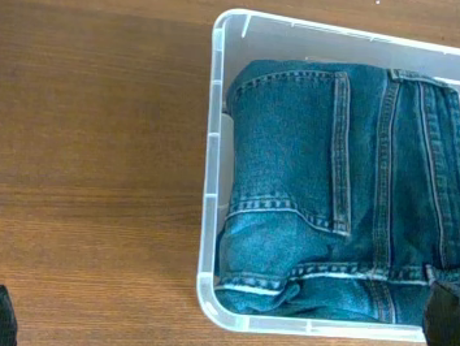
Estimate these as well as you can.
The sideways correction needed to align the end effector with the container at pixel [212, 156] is 0.8 cm left.
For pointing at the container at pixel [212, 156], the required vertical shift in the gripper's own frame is down.
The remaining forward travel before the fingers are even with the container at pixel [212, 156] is 21.6 cm.
